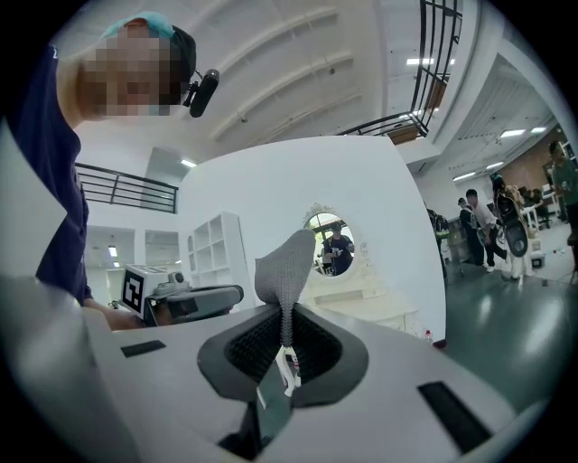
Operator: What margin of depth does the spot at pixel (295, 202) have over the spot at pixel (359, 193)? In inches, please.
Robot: 9.6 in
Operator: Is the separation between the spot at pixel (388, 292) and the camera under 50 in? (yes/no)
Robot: yes
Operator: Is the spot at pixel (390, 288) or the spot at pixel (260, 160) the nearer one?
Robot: the spot at pixel (390, 288)
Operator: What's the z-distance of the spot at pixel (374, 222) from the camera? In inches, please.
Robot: 39.1 in
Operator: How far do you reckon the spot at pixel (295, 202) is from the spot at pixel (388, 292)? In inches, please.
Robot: 44.6 in
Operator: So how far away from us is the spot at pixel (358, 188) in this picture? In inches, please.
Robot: 42.0 in
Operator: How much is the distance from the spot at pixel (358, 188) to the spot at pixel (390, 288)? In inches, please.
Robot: 33.8 in
